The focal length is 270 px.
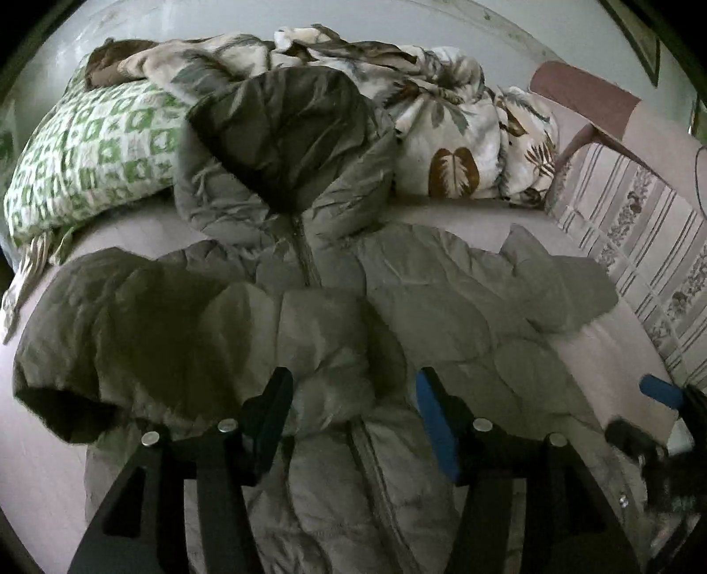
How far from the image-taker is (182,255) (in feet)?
0.933

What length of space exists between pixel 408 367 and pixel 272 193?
0.958ft

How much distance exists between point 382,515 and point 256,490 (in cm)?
8.8

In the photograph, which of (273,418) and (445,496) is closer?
(273,418)

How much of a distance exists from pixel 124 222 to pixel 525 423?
61.7cm

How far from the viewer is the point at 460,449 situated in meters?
0.066

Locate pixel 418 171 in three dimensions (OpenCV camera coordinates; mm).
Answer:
(120, -239, 444)

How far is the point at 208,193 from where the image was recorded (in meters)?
0.265

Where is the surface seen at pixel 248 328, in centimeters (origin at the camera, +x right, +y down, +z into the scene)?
(-8.1, 2.0, 20.2)

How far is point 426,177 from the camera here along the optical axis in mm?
452

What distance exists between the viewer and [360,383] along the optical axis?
0.190 metres

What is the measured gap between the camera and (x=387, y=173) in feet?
1.094

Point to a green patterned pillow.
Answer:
(88, 149)

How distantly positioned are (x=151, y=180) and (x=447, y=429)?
1.405ft

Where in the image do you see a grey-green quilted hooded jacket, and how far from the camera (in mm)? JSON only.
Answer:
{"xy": [336, 317], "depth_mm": 210}

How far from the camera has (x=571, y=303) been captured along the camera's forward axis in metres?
0.259

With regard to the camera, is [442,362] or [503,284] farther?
[503,284]

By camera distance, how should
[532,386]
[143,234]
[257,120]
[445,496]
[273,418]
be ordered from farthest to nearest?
[143,234] → [257,120] → [532,386] → [445,496] → [273,418]

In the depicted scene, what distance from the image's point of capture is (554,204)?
579 mm
